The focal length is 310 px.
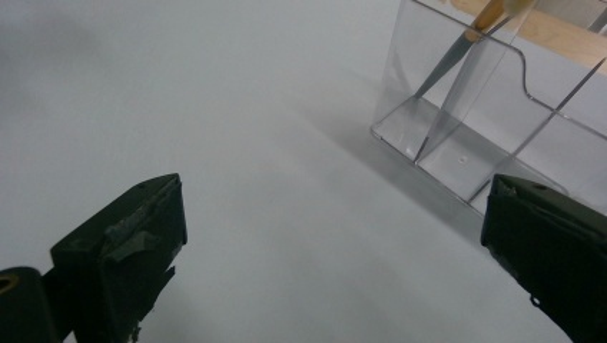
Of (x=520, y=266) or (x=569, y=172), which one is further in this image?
(x=569, y=172)

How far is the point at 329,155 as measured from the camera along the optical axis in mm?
221

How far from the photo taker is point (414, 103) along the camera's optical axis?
0.182 metres

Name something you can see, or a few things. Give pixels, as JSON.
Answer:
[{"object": "clear plastic organizer", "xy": [493, 107]}]

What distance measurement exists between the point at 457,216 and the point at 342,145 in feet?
0.290

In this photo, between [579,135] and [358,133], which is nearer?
[579,135]

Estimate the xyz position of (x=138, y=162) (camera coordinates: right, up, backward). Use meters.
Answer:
(-0.117, 0.006, -0.220)

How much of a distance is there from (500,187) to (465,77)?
83 mm

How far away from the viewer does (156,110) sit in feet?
0.807

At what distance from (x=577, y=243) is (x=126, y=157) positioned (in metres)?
0.243

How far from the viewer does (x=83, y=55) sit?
0.284m

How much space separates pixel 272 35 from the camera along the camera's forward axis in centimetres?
29.7

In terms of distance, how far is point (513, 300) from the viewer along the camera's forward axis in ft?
0.549

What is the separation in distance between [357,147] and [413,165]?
0.040 m

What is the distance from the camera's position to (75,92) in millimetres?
259

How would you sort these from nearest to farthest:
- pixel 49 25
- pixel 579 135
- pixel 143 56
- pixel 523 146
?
pixel 579 135 → pixel 523 146 → pixel 143 56 → pixel 49 25

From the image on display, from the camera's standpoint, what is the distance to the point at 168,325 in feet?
0.537

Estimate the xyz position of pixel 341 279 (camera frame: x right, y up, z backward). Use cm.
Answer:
(2.2, -6.1, -17.5)
